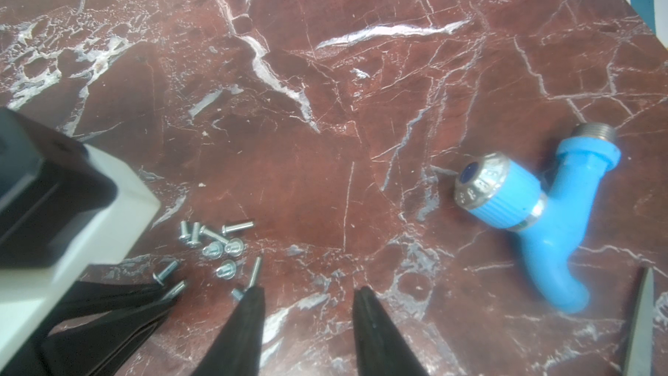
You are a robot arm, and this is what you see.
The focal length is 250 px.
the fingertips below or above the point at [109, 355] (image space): Above.
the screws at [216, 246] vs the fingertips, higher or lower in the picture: Higher.
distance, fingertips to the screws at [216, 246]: 10.9cm.
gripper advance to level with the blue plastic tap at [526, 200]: 5.3cm.
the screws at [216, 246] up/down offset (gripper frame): 4.7cm down.
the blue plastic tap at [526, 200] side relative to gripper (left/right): Right.
